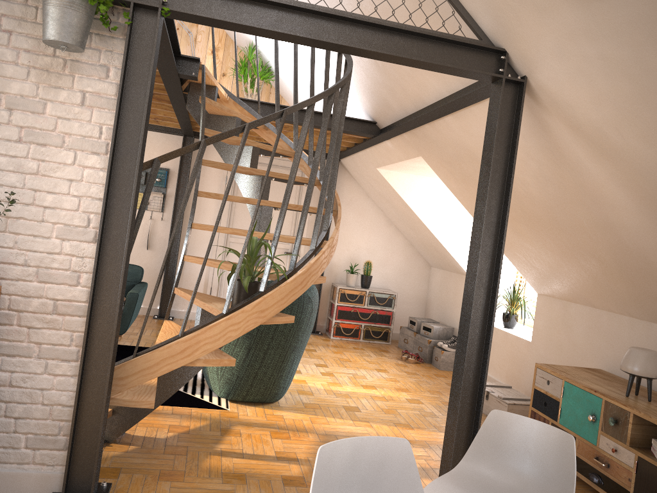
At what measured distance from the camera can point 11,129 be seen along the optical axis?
104 inches

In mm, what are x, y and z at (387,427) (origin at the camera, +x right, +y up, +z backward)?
(447, -1548, -4285)

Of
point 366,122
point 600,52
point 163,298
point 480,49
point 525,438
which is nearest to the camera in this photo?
point 525,438

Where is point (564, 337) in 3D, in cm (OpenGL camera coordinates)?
(205, -100, -494)

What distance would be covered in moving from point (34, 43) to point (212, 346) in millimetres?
1707

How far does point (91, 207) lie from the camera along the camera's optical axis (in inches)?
107

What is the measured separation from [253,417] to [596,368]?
2643 mm

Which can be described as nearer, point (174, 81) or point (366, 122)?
point (174, 81)

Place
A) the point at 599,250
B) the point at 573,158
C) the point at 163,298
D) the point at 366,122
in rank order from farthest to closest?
the point at 163,298
the point at 366,122
the point at 599,250
the point at 573,158

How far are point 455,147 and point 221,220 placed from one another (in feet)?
12.8

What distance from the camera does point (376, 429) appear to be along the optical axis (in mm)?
4223

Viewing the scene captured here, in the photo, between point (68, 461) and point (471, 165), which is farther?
point (471, 165)

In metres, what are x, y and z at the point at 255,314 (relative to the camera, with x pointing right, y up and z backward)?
(-0.40, -0.51, -3.12)

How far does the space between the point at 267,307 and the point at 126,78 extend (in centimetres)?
140

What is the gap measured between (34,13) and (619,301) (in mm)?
4128

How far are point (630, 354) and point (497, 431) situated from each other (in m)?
2.00

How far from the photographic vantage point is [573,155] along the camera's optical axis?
3.26 m

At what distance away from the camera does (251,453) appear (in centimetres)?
348

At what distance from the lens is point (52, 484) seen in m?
2.69

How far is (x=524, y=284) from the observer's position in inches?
265

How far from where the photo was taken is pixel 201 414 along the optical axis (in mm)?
4030

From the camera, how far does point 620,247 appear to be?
11.8 ft

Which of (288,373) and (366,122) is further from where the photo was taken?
(366,122)
